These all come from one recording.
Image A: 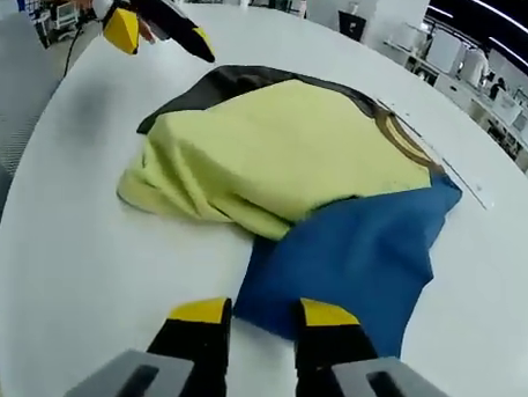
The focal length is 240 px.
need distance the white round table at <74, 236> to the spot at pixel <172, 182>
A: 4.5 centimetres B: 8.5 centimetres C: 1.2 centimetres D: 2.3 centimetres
B

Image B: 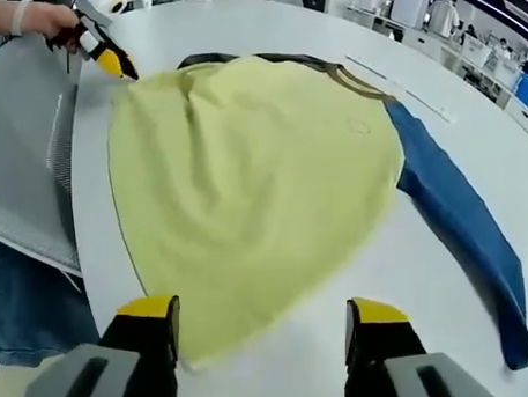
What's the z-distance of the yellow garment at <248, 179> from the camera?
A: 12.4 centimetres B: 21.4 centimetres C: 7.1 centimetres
B

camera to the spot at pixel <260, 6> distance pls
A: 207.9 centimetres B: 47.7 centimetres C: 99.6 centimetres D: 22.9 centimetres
C

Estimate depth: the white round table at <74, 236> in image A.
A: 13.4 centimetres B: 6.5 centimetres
A

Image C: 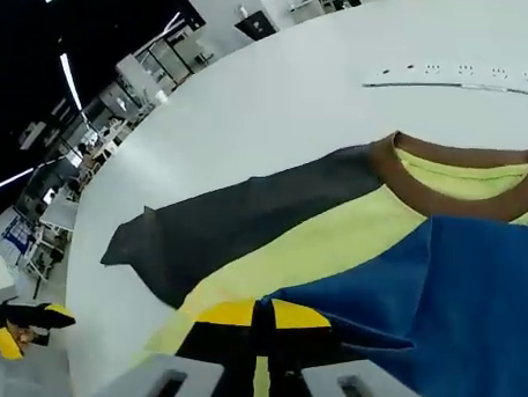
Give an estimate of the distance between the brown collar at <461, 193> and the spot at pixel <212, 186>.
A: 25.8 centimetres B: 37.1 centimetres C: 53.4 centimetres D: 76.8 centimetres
A

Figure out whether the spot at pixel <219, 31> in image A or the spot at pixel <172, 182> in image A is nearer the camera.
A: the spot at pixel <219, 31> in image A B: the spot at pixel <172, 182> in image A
B

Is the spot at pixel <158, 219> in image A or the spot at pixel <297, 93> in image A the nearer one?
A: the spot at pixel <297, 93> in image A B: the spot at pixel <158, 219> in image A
B

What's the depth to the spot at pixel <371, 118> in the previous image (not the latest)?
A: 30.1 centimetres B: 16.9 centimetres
A

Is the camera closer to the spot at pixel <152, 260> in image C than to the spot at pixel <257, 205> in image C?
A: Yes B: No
B

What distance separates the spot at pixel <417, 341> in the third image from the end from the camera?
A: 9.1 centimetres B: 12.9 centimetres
B

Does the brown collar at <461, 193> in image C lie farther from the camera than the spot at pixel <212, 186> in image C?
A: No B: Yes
A

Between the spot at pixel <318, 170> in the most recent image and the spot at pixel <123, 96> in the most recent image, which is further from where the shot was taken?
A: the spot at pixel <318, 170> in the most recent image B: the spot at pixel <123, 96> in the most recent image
B

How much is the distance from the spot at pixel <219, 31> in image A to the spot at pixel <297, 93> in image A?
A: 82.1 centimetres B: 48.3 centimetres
B

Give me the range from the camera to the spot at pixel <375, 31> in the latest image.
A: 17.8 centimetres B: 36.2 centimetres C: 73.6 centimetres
B

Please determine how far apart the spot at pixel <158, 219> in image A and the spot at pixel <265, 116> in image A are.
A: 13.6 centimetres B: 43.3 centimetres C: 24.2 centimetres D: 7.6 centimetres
A

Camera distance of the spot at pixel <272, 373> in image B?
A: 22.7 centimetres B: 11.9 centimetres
B

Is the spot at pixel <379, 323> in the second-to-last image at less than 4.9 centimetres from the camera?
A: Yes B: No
B

